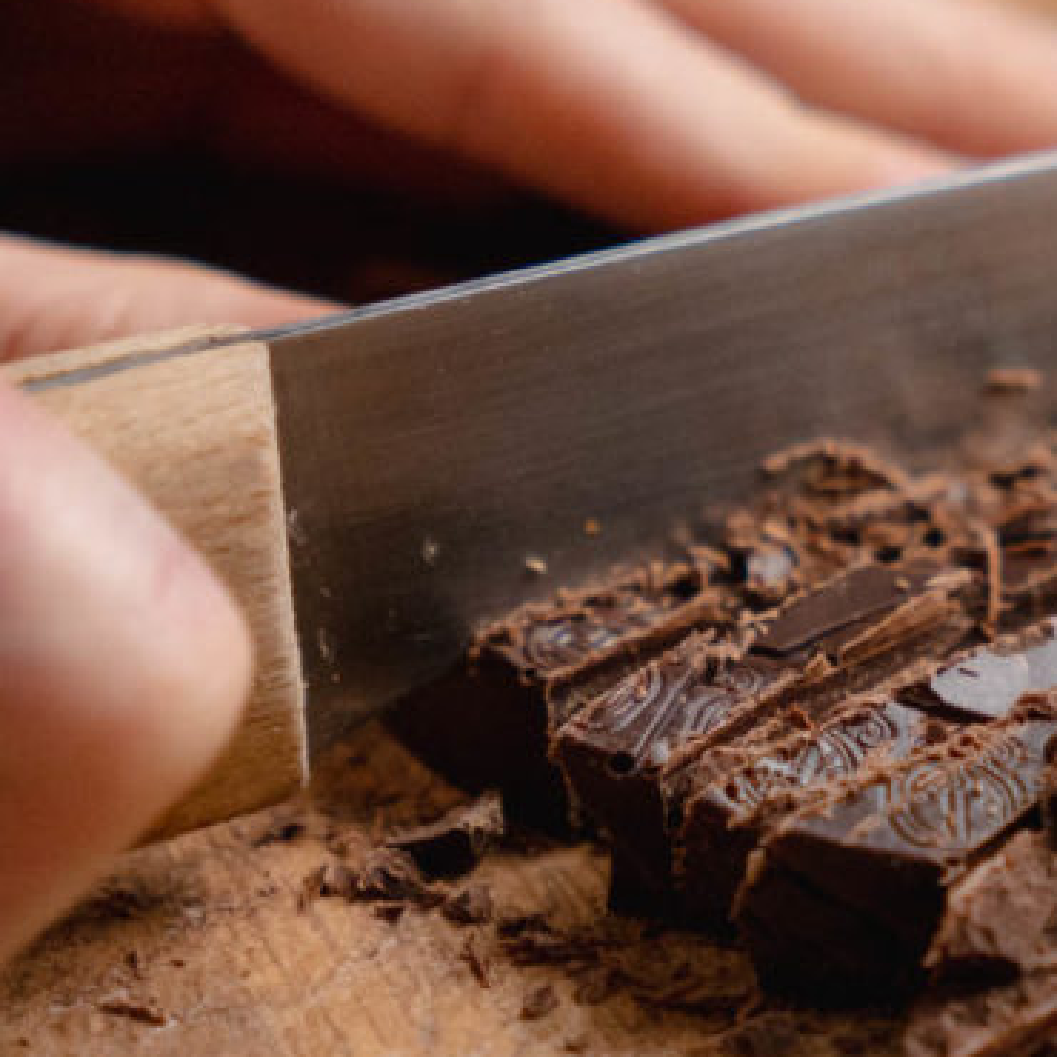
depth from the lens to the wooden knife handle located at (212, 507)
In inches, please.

12.4 in.

